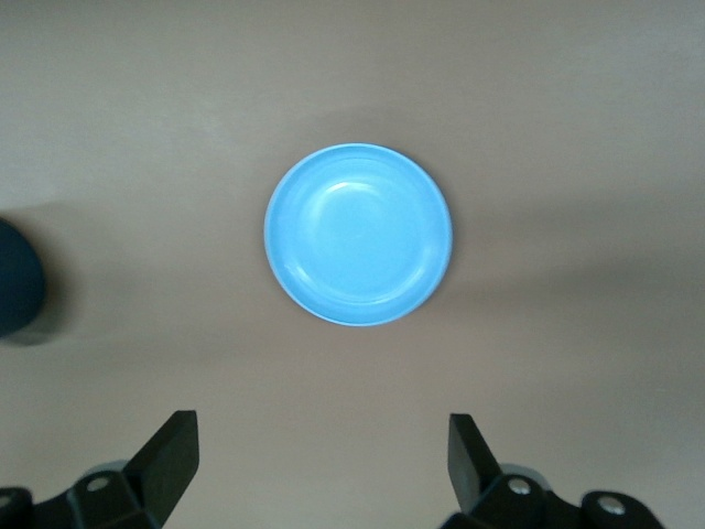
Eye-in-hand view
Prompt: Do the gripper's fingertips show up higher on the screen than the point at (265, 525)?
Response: yes

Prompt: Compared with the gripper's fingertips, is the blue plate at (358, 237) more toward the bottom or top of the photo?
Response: top

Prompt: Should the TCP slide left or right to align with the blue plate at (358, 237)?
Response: right

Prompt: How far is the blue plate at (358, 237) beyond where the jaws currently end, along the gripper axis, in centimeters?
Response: 31.3 centimeters

